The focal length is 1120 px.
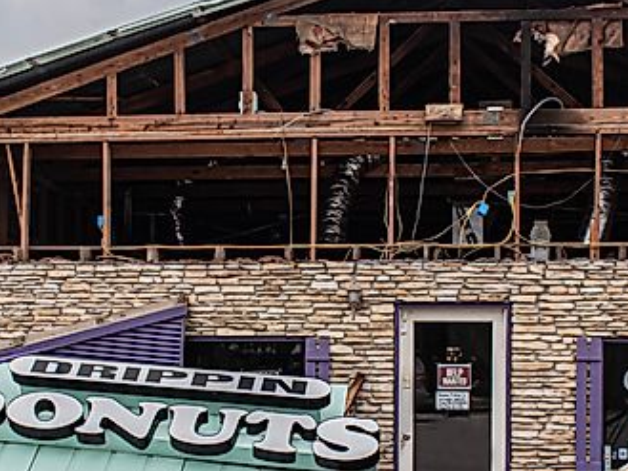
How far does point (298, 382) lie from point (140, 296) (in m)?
2.03

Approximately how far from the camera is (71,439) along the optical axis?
925 centimetres

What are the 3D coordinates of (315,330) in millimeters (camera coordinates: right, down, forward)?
(18, 915, 10643)

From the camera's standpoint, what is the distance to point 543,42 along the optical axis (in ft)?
37.0

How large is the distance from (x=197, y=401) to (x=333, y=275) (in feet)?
6.41

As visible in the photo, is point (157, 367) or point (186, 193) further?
point (186, 193)

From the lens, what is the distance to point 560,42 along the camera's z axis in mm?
11041

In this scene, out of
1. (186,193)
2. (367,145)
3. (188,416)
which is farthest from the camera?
(186,193)

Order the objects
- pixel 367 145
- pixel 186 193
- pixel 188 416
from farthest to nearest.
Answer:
pixel 186 193 > pixel 367 145 > pixel 188 416

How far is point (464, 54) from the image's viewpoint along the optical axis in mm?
12691

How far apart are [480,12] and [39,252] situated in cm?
517

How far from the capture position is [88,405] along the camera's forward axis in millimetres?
9402

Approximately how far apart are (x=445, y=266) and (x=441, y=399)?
1275 mm

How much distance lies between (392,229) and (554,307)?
5.64 ft

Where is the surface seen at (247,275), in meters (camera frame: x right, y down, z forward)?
(-0.65, 0.39, 10.81)

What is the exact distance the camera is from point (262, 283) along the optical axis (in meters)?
10.8

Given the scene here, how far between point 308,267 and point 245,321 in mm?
797

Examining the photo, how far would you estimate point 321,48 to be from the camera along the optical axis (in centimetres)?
1134

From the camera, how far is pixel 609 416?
404 inches

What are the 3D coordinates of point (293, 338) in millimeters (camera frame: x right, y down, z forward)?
(-203, 993, 10692)

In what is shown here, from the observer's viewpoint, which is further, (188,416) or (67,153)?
(67,153)

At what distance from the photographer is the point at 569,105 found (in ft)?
36.4
